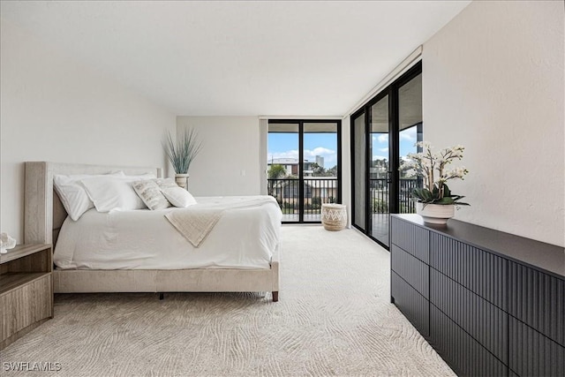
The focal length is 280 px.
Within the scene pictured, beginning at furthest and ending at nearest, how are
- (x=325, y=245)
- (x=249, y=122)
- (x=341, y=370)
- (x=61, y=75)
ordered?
(x=249, y=122) > (x=325, y=245) > (x=61, y=75) > (x=341, y=370)

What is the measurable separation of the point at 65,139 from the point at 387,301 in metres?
3.34

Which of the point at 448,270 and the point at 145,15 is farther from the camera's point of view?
the point at 145,15

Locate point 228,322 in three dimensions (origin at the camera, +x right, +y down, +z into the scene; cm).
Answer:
(-40, 98, 207)

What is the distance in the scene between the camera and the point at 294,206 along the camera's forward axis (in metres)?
6.29

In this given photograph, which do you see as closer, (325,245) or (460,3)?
(460,3)

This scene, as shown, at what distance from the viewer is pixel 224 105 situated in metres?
4.98

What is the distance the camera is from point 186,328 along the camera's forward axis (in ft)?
6.51

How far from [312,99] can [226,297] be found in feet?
11.0

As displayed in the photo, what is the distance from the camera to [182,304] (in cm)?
237

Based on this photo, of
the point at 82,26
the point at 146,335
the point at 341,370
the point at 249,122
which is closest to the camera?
the point at 341,370

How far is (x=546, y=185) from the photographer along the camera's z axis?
1519mm

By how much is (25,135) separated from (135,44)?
122cm

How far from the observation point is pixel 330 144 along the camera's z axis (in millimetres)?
6164

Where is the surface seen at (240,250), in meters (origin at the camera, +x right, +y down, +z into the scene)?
(-0.35, 0.51, 2.34)

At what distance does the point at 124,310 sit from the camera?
2258 mm

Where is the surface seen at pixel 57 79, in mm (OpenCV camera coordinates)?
(-2131, -1030, 2699)

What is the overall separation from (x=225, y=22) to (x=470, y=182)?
2.27m

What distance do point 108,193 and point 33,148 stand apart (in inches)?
26.0

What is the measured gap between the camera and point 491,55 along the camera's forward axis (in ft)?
6.15

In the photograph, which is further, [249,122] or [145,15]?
[249,122]

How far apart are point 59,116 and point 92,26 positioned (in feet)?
3.04

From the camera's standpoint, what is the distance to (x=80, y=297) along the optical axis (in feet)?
8.22
